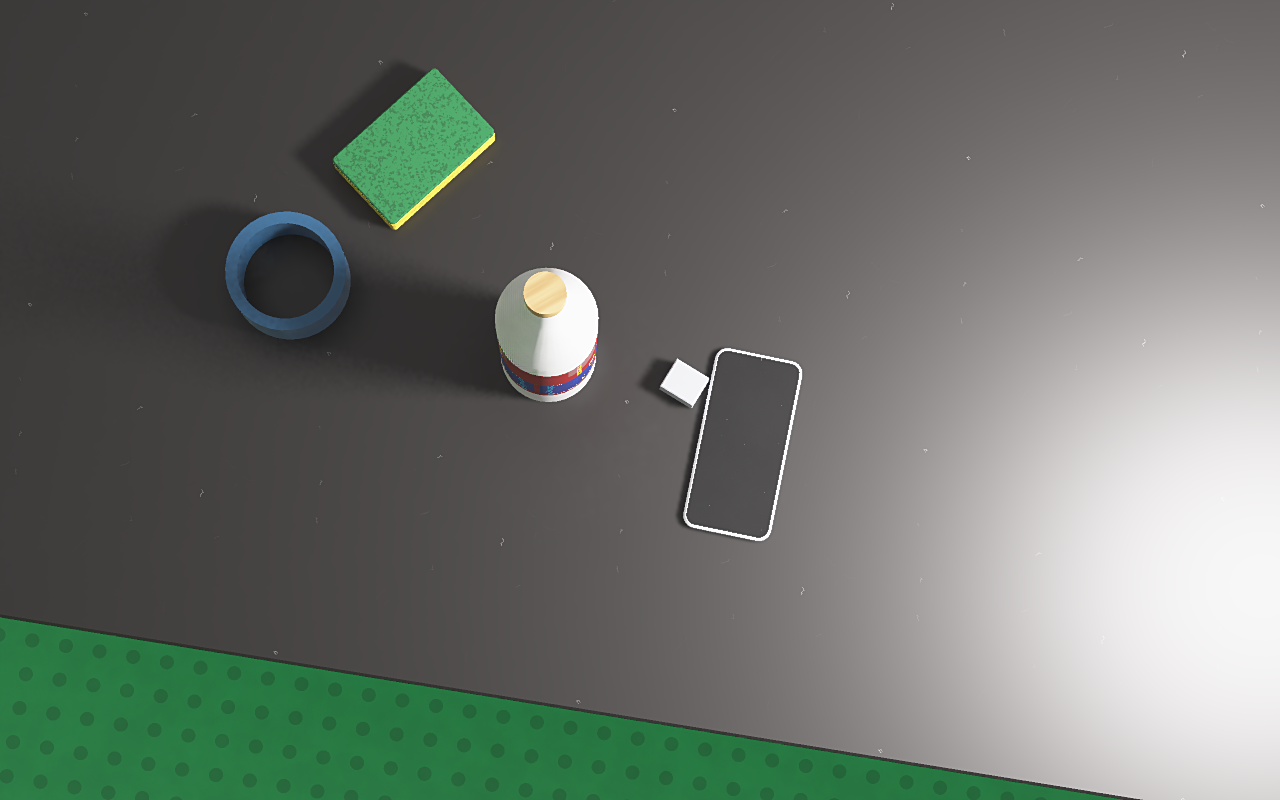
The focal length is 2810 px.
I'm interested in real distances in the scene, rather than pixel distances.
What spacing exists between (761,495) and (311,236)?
0.414m

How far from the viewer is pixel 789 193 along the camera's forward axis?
7.448ft

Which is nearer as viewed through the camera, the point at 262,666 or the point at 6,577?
the point at 6,577

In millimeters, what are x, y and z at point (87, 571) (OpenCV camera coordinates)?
(-436, 135, 2217)

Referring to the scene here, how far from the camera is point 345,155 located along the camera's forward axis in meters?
2.236

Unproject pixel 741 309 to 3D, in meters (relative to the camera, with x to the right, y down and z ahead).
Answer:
(0.082, -0.073, 2.257)

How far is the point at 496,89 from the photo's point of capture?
2.275m

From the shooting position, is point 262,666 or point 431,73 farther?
point 262,666

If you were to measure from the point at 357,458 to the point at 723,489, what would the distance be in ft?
0.958

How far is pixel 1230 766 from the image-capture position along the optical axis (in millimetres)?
2220

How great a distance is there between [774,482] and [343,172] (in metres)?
0.422

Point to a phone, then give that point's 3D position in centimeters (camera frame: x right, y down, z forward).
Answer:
(742, 444), at (8.2, 3.5, 223.5)

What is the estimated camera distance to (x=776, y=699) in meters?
2.218

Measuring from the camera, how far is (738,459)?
2233 mm

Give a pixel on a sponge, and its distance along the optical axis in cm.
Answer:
(414, 148), 223.8 cm

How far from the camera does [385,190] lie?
223.3cm

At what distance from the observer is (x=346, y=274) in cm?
221.1

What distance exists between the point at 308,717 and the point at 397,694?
0.332 feet
